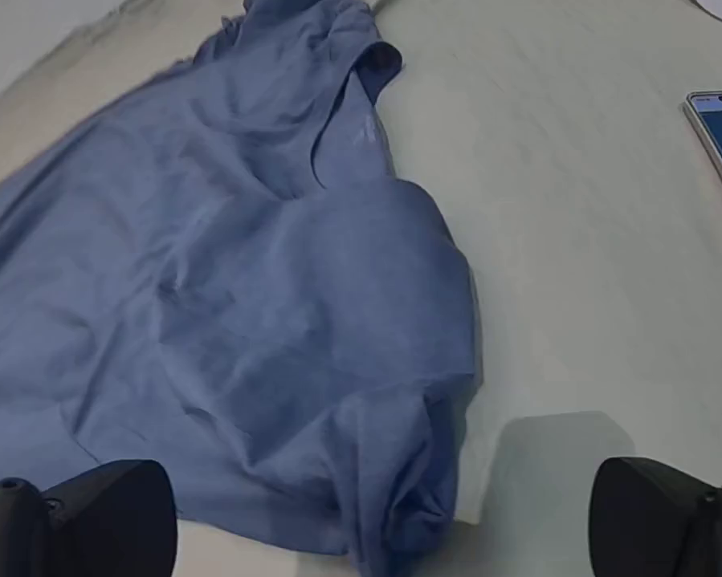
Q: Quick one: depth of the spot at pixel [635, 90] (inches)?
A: About 9.3 inches
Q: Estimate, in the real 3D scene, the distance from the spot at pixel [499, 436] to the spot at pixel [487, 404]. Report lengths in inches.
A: About 0.6 inches
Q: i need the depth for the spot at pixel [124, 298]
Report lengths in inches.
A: About 10.9 inches
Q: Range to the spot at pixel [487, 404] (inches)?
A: About 6.9 inches
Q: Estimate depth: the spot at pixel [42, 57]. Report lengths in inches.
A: About 44.5 inches
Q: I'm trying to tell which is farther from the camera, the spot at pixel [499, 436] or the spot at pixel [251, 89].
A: The spot at pixel [251, 89]
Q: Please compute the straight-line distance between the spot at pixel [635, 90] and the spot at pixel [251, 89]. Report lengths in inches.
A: About 12.4 inches
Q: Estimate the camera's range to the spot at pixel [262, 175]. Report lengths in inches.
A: About 11.5 inches
